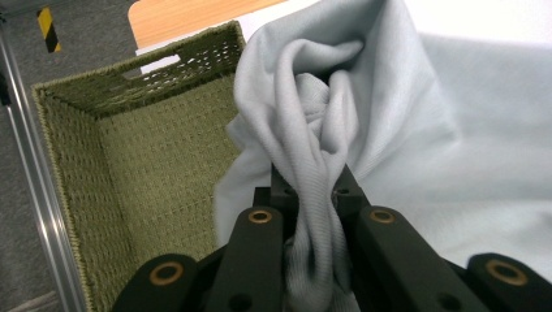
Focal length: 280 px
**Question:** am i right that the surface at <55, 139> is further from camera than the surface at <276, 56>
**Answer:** yes

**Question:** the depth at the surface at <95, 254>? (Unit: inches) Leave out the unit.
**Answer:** 13.3

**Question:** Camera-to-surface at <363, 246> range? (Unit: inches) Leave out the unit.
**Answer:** 2.7

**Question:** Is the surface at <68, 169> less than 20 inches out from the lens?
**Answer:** yes

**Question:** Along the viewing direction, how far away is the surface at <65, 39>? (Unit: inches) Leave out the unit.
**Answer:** 45.3

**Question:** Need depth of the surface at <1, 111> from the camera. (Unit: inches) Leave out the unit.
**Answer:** 44.1

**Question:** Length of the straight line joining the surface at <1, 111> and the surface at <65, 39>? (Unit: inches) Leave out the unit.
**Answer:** 14.9

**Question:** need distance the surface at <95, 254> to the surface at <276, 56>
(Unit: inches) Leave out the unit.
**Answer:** 13.4

